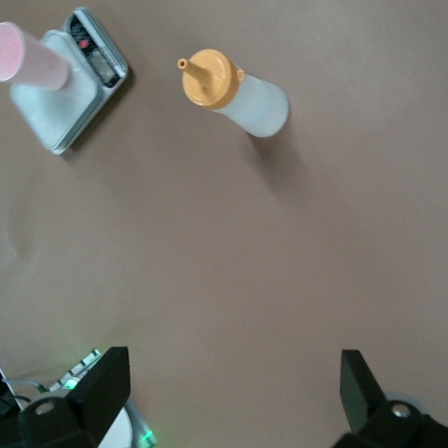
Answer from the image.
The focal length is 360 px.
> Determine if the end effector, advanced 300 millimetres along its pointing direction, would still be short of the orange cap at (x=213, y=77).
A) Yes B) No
B)
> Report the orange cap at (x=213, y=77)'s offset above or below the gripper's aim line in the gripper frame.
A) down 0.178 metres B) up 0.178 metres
B)
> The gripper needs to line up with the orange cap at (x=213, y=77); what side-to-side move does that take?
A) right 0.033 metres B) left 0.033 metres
B)
